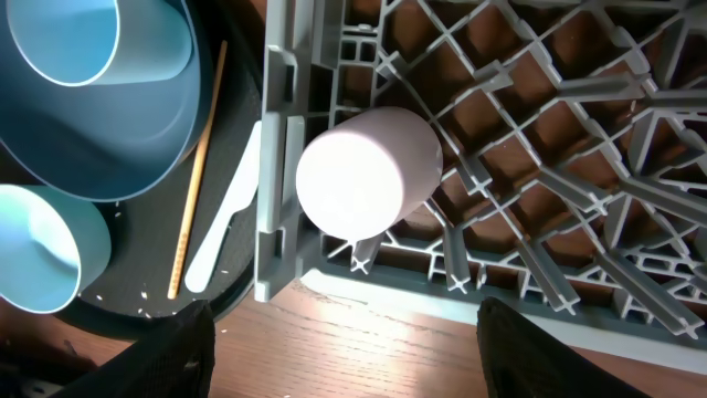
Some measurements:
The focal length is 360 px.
From the wrist camera's view, which side of the cup @ 55,238 faces toward the gripper: right or left?
[A] right
[B] left
=> [A] right
Exchanging the cup @ 55,238 with the chopstick @ 200,159, does the cup @ 55,238 travel toward the image's right or left side?
[A] right
[B] left
=> [A] right
If only the right half of the picture were kept, would the chopstick @ 200,159 be cropped out?
[A] yes
[B] no
=> [A] yes
